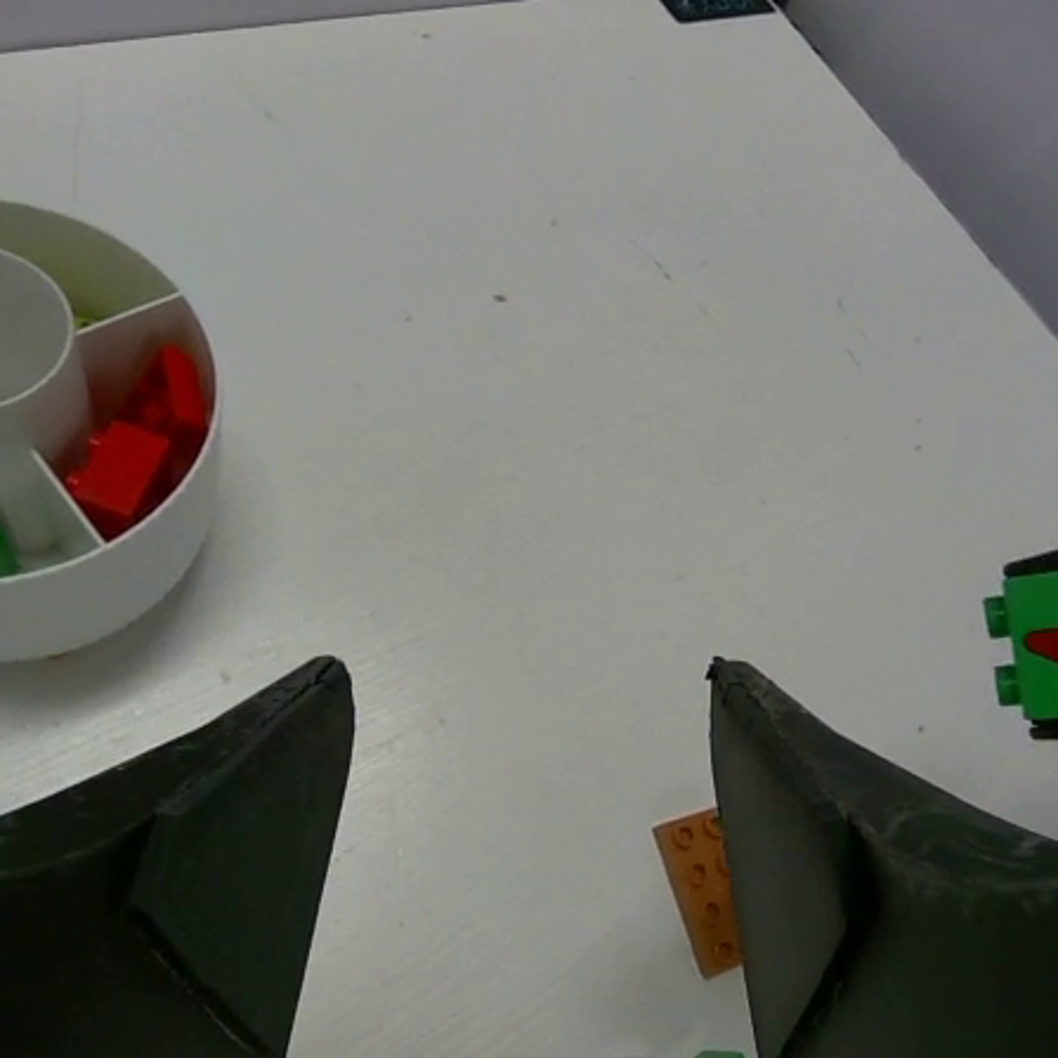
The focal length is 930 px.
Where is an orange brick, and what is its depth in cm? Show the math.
Location: (690, 844)
Edges: (684, 819), (728, 968)
Size in the image = sqrt((728 - 684)^2 + (968 - 819)^2) = 155 px
Actual size: about 6.3 cm
Depth = focal length * actual size / size in the image = 930 * 6.3 / 155 = 37.8 cm
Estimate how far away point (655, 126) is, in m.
0.612
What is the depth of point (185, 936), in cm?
8.5
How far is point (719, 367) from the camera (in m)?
0.537
